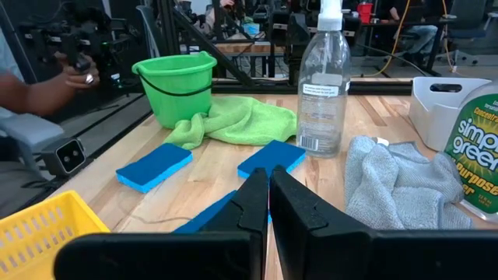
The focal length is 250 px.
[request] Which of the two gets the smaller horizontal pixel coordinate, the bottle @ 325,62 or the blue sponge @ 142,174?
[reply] the blue sponge
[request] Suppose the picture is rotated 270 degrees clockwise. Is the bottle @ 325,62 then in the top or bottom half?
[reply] top
